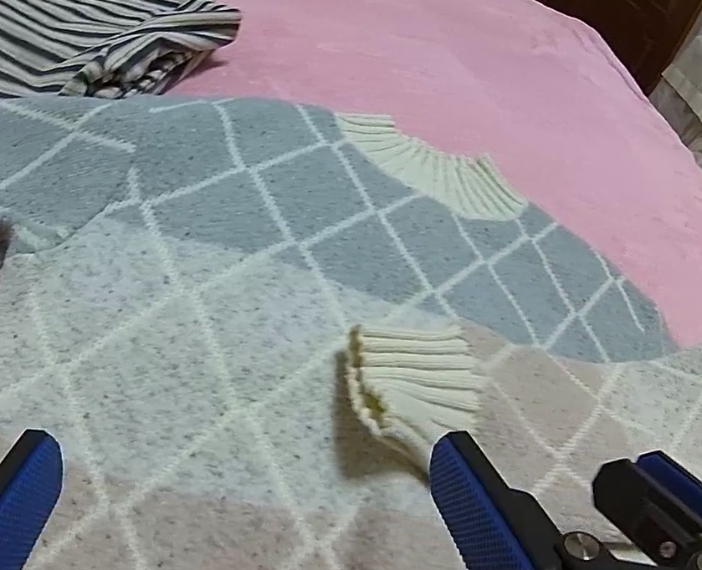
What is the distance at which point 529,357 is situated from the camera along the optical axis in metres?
0.300

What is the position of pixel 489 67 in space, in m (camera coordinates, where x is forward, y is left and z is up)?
(0.668, -0.208, 0.303)

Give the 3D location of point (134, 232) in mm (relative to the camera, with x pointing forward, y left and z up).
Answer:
(257, 115, 29)

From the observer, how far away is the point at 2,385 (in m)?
0.182

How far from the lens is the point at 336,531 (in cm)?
19.9

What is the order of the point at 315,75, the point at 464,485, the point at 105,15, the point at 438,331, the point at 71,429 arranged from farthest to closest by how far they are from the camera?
the point at 315,75 > the point at 105,15 > the point at 438,331 > the point at 71,429 > the point at 464,485

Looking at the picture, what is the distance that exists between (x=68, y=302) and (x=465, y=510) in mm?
202

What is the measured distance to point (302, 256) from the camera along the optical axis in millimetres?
293

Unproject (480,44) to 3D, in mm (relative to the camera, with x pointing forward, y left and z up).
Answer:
(740, -222, 376)

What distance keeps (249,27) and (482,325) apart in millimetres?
400

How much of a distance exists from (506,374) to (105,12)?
1.434ft

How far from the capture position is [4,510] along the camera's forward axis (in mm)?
70

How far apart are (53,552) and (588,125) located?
2.482ft

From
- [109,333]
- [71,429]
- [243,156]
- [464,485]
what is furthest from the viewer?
[243,156]

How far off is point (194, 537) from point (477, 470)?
134 mm

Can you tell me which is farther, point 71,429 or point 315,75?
point 315,75

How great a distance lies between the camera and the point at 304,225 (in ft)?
1.015

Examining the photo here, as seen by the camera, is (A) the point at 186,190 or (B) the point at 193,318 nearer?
(B) the point at 193,318

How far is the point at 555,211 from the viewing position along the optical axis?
1.485ft

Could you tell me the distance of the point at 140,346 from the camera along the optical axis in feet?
0.726

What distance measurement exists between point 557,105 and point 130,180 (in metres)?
0.611

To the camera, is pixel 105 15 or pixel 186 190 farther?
pixel 105 15

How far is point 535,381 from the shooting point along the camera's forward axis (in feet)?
0.949
